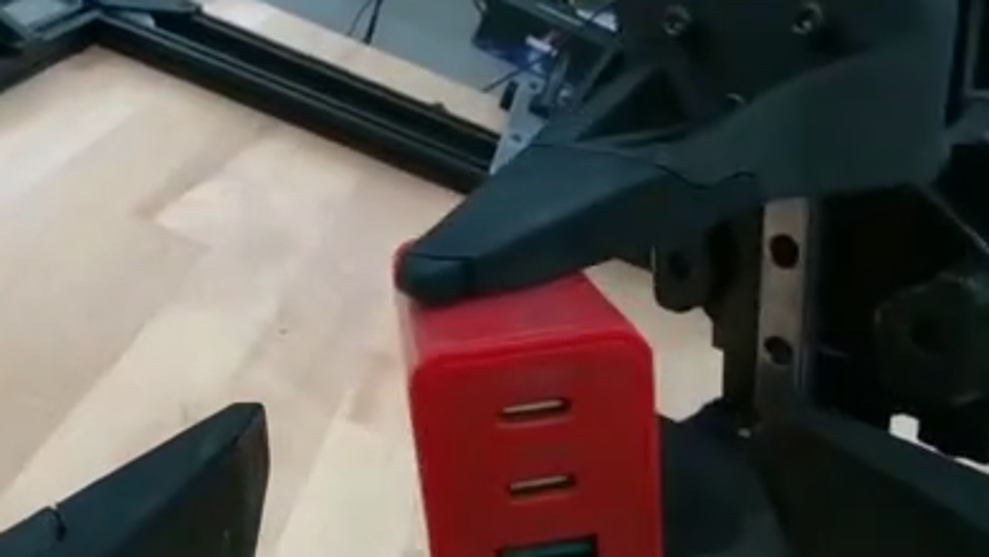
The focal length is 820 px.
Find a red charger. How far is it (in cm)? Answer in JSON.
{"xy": [527, 360], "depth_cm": 9.0}
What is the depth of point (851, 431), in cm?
9.2
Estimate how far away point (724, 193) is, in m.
0.118
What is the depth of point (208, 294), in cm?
39.0
